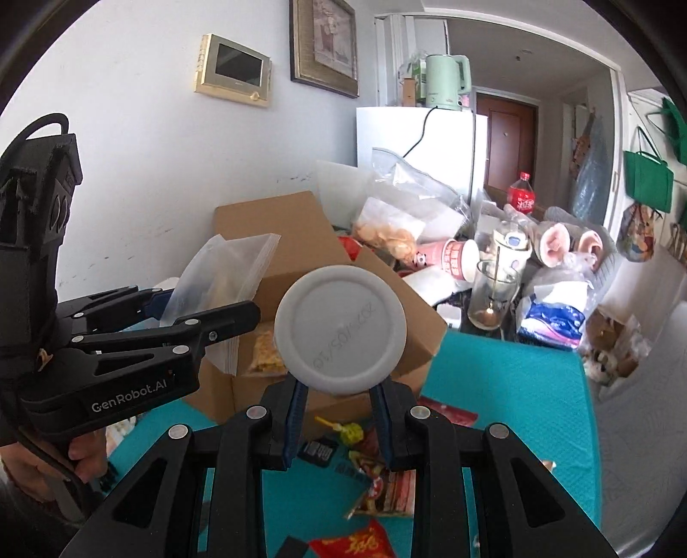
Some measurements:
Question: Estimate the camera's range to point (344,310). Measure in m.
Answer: Approx. 0.09 m

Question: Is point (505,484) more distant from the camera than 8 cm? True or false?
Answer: False

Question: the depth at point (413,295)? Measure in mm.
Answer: Approx. 318 mm

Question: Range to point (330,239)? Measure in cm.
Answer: Approx. 48 cm

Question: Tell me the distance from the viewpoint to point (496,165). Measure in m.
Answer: Approx. 2.90 m

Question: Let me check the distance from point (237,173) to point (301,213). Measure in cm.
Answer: Approx. 21 cm

